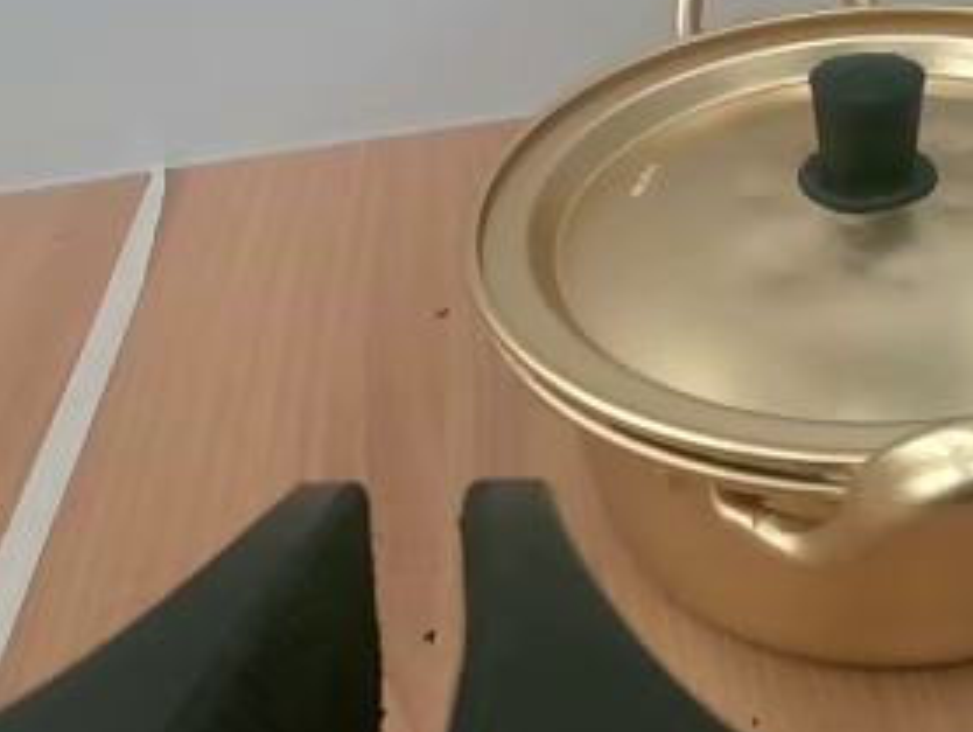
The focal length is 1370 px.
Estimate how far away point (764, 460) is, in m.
0.223
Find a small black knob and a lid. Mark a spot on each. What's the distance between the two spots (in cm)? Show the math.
Small black knob: at (873, 166), depth ≈ 27.2 cm
Lid: at (810, 236), depth ≈ 27.0 cm
Gap in the image plane ≈ 1.9 cm
Depth gap = 27.2 - 27.0 = 0.2 cm
Straight-line distance = √(gap in the image plane² + depth gap²) = √(1.9² + 0.2²) = 1.9 cm
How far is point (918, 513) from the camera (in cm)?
19.4
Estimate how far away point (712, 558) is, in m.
0.258
